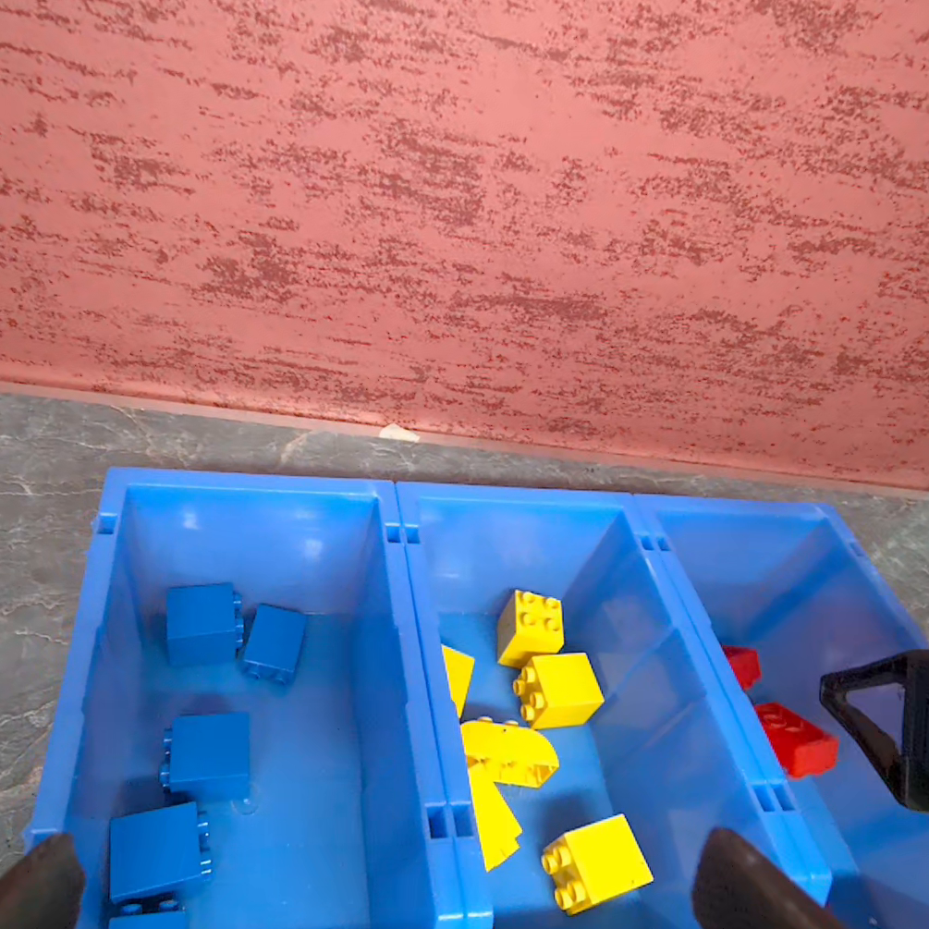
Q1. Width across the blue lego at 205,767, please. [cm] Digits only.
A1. 4.1

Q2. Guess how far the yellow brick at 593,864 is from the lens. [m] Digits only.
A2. 0.317

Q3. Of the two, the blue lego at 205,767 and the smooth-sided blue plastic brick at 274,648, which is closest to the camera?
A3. blue lego

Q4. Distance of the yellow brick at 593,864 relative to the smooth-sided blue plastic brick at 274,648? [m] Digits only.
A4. 0.205

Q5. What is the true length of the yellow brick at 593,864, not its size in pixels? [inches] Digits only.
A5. 1.8

